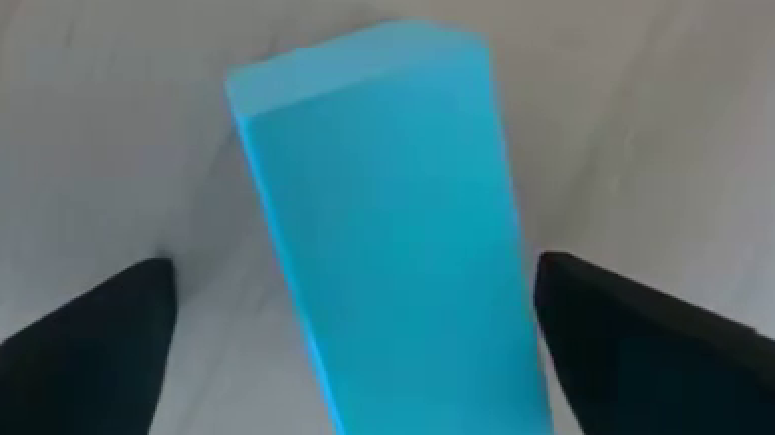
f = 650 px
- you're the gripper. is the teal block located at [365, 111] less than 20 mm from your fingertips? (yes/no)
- no
